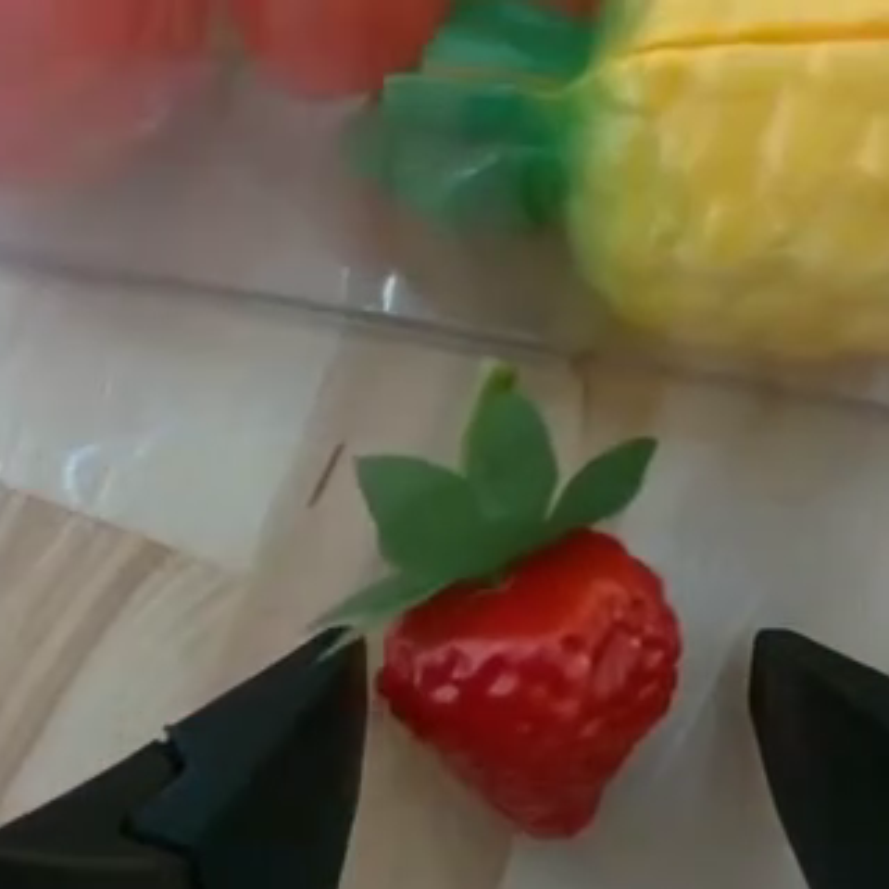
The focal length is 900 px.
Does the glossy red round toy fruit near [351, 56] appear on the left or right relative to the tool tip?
left
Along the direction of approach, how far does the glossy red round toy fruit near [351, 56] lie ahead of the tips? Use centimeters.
1.0 centimeters
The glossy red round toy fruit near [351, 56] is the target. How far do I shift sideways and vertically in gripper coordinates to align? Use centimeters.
2.4 centimeters to the left and 6.8 centimeters up
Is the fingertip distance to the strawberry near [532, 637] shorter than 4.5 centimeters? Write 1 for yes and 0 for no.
1
